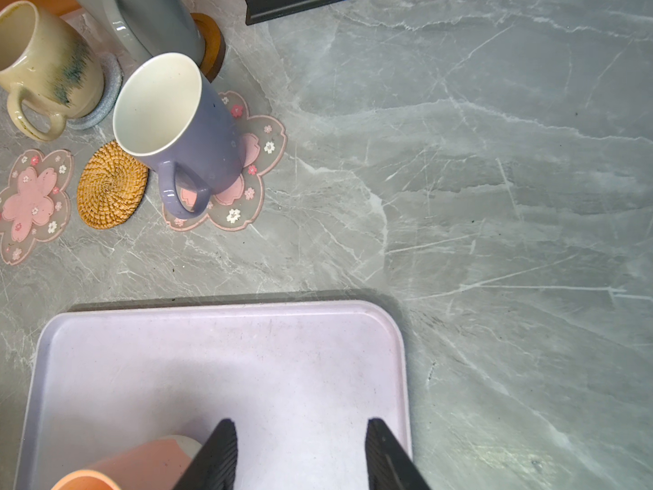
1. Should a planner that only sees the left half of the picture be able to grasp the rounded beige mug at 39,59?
yes
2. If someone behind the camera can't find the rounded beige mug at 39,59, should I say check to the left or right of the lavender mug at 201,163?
left
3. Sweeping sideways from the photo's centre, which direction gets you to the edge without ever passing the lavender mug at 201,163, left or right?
right
